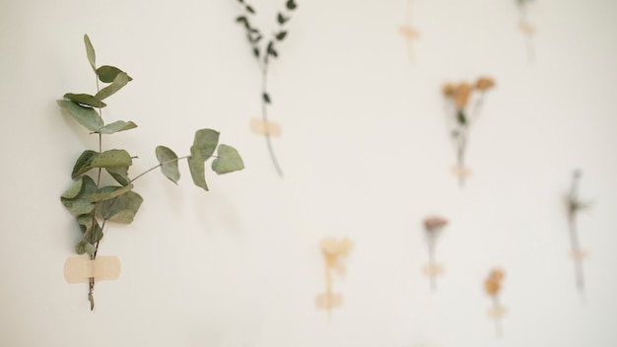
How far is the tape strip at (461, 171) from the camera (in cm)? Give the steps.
Edges: (452, 171), (470, 171)
True span ~ 5.6 cm
Span in the image = 470 - 452 = 18 px
Focal length ~ 480 px
Depth = focal length * true span / span in the image = 480 * 5.6 / 18 = 149.3 cm
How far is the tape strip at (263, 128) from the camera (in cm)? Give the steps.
Edges: (250, 125), (281, 130)
True span ~ 7.1 cm
Span in the image = sqrt((281 - 250)**2 + (130 - 125)**2) = 31 px
Depth = focal length * true span / span in the image = 480 * 7.1 / 31 = 109.9 cm
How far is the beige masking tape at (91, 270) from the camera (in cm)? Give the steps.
Edges: (63, 270), (120, 269)
True span ~ 9.4 cm
Span in the image = sqrt((120 - 63)**2 + (270 - 269)**2) = 57 px
Depth = focal length * true span / span in the image = 480 * 9.4 / 57 = 79.2 cm
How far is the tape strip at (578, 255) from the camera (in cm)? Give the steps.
Edges: (570, 255), (587, 254)
True span ~ 6.1 cm
Span in the image = sqrt((587 - 570)**2 + (255 - 254)**2) = 17 px
Depth = focal length * true span / span in the image = 480 * 6.1 / 17 = 172.2 cm
